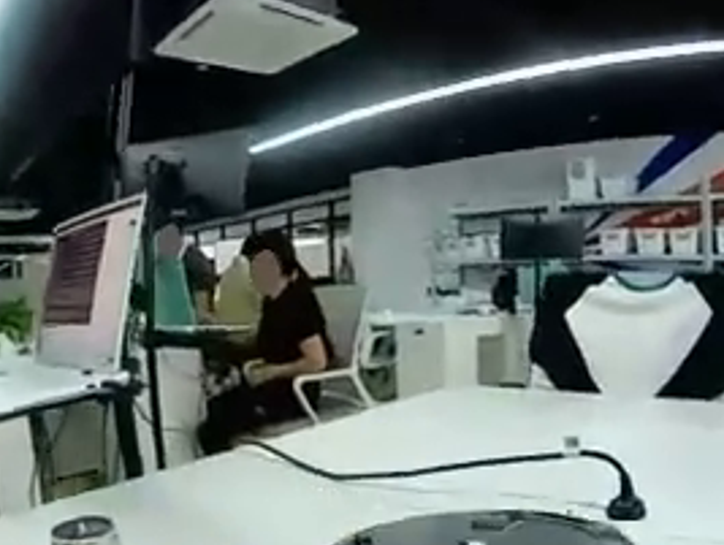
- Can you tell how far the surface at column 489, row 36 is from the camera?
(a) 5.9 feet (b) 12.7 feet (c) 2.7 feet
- (b) 12.7 feet
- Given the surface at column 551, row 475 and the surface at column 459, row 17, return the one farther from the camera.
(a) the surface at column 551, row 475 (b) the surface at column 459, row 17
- (b) the surface at column 459, row 17
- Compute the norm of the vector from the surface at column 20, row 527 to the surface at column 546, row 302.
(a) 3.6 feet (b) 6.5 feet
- (a) 3.6 feet
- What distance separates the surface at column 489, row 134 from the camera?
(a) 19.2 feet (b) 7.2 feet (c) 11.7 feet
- (a) 19.2 feet
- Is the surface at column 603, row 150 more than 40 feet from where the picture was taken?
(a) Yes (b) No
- (b) No
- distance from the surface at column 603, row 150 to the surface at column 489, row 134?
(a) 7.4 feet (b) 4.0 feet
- (b) 4.0 feet
